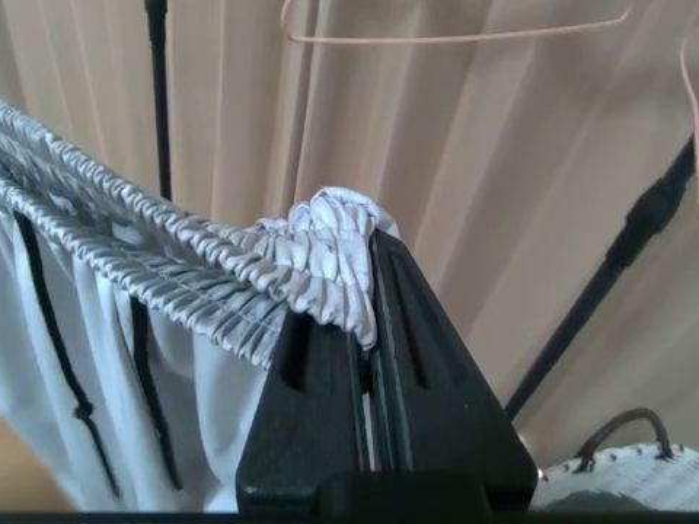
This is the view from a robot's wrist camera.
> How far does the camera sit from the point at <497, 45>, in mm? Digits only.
683
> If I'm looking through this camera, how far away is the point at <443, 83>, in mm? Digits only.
744
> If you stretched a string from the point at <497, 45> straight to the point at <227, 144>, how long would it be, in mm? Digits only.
578
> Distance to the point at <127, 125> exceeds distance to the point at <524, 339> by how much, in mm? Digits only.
154
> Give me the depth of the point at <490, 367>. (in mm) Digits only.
1041
